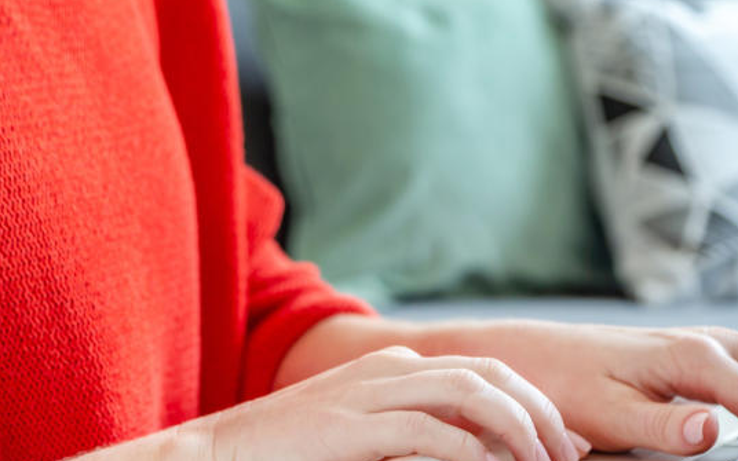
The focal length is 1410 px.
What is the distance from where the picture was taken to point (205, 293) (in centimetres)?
102

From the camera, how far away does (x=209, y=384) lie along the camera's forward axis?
1024 millimetres

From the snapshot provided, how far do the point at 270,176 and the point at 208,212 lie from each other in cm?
84

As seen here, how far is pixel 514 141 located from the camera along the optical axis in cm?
182

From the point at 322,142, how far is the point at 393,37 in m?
0.16

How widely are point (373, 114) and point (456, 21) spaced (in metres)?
0.18

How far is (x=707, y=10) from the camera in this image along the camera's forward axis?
6.60 feet

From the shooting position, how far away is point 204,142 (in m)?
1.05

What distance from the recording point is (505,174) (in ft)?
5.92

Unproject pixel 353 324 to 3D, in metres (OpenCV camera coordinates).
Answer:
(-0.01, 0.06, 0.94)

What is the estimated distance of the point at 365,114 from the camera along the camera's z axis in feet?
5.81

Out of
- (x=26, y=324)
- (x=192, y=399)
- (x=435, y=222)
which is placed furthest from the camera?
(x=435, y=222)

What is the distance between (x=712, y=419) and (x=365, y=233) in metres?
1.12

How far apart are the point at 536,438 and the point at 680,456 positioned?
97 millimetres

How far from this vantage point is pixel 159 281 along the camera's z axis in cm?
92

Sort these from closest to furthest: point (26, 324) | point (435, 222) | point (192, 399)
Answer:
point (26, 324) < point (192, 399) < point (435, 222)

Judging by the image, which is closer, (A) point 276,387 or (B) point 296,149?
(A) point 276,387

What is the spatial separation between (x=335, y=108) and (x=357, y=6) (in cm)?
13

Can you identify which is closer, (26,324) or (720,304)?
(26,324)

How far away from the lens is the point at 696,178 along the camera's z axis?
1791 millimetres

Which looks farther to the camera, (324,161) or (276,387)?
(324,161)

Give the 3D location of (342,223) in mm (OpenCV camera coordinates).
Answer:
(-33, -9, 1768)

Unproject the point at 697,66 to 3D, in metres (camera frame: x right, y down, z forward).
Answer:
(0.43, -0.22, 1.86)
